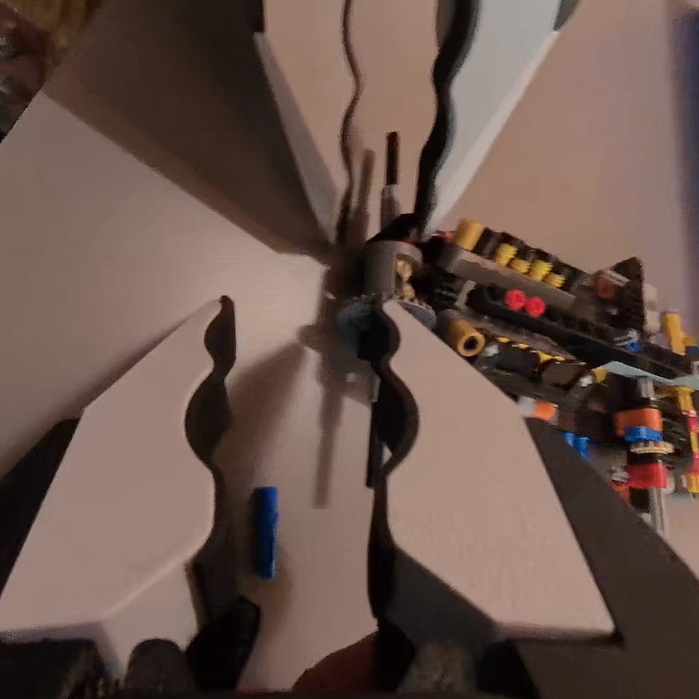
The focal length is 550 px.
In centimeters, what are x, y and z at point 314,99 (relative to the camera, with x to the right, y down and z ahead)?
(-1.0, -6.3, 14.0)

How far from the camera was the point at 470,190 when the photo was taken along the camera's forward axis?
0.22 m

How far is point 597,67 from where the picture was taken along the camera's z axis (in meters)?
0.29

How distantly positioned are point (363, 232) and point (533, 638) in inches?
5.73

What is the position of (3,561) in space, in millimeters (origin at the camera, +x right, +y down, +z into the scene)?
(-44, 27, 65)

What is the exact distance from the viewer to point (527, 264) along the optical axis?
183 mm

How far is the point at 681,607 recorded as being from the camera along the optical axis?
6.8cm

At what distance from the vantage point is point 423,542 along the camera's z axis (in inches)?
2.87

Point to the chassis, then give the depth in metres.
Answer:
(571, 341), 0.187 metres

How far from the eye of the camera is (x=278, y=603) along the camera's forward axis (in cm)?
14.8

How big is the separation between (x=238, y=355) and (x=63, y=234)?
5.5cm

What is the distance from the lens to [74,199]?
0.457 feet

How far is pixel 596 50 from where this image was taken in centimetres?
28.9

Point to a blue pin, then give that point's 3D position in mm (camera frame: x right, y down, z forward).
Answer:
[266,529], at (-23, 48, 145)
